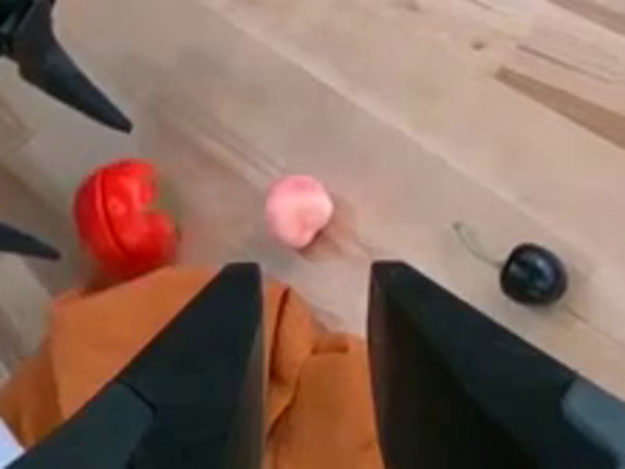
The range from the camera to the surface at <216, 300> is 94mm.
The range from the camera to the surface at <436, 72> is 434mm.
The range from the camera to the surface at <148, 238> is 440mm.
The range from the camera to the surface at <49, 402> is 448mm.
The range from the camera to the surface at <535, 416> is 70mm.
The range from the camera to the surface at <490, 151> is 407mm.
